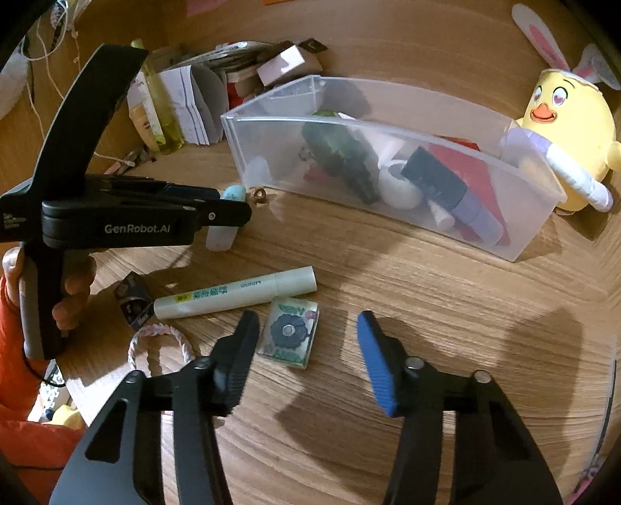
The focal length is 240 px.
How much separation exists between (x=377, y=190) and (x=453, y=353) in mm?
119

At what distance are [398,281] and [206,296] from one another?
0.387ft

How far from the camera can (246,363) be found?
0.087 meters

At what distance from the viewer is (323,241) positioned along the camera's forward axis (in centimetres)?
17.0

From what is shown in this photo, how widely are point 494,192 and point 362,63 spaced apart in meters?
0.296

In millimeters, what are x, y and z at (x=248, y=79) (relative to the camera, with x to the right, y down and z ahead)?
(-85, -257, 271)

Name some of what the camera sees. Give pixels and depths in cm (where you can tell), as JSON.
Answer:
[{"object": "small dark box", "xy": [134, 303], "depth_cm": 14.2}, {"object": "pink hair tie", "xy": [161, 348]}, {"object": "white MINISO tube", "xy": [237, 293], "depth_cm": 13.3}, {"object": "pale mint tube", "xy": [233, 192], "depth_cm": 19.7}, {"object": "small green packet", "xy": [289, 334], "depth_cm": 11.8}, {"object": "yellow plush chick", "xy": [563, 132]}]

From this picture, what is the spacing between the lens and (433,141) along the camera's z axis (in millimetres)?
110

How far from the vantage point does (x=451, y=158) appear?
111 millimetres

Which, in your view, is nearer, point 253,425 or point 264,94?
point 253,425

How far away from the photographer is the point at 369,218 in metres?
0.180

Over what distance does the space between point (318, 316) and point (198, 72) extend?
0.325 meters

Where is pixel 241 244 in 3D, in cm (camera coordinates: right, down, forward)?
(-4.9, -0.9, 17.7)

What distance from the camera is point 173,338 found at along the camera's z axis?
5.19 inches

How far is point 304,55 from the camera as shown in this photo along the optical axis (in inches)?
9.42

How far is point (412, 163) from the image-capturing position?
0.423ft

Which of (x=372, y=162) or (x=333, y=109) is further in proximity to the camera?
(x=333, y=109)

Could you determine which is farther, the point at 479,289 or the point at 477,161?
the point at 479,289
